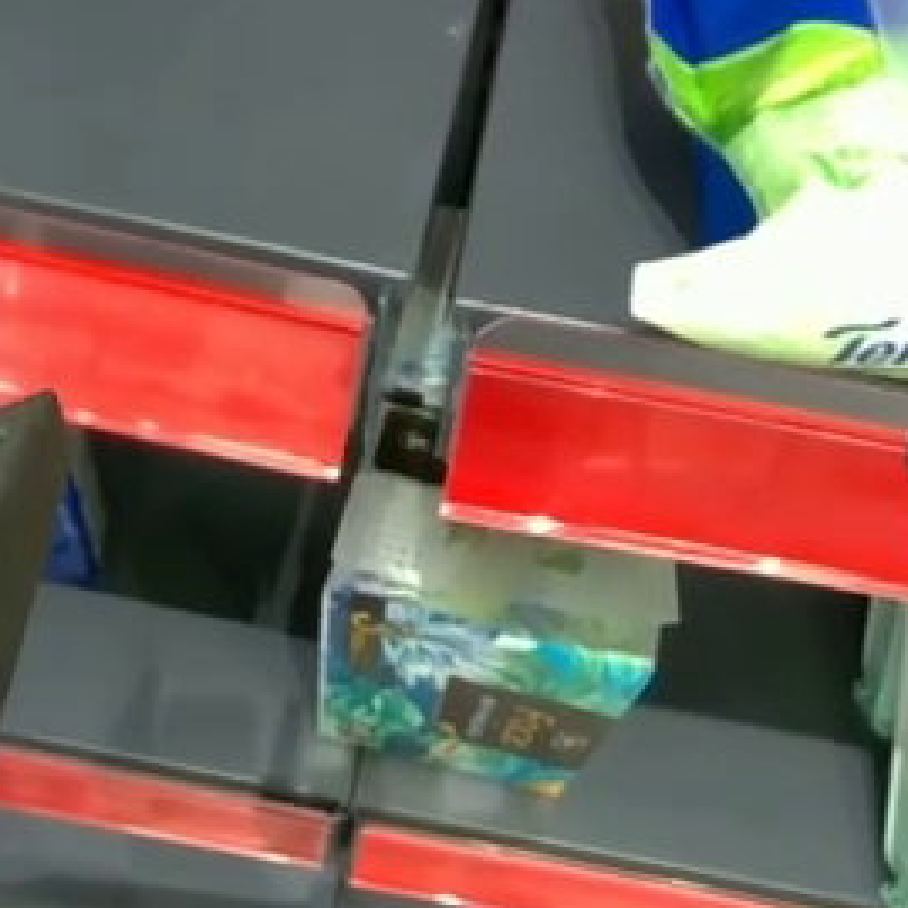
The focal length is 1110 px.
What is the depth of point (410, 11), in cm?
28.5
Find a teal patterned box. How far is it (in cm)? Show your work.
Location: (487, 626)
Edge pixels: (328, 594), (636, 694)
Span in the image = sqrt((636 - 328)**2 + (694 - 594)**2) = 324 px
Physical span ~ 13.6 cm
Depth = focal length * physical span / span in the image = 1110 * 13.6 / 324 = 46.6 cm
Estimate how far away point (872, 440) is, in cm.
23.5
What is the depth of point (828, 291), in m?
0.205
